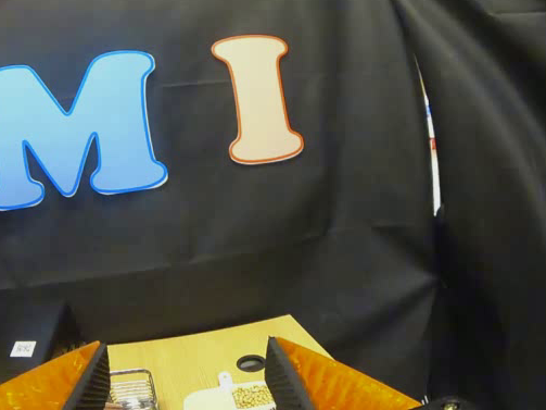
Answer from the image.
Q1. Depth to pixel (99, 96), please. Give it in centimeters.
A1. 55.5 centimeters

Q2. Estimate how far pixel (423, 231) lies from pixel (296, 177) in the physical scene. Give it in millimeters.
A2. 356 millimeters

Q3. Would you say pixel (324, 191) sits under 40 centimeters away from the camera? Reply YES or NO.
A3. NO

